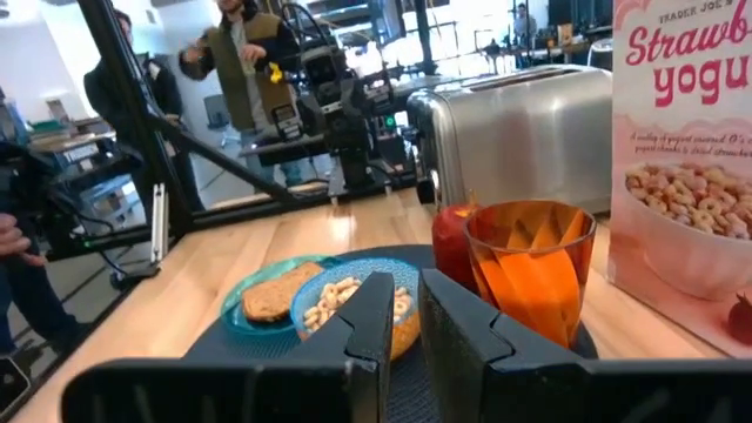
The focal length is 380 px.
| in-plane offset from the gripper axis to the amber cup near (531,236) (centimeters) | 12.1 to the right, then 7.3 down |
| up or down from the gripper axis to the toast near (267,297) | down |
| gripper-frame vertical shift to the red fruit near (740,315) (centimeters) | 9.9 down |
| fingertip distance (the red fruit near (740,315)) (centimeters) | 28.6 |
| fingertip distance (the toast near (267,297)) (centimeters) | 37.4 |
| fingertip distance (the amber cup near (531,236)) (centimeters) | 23.8 |
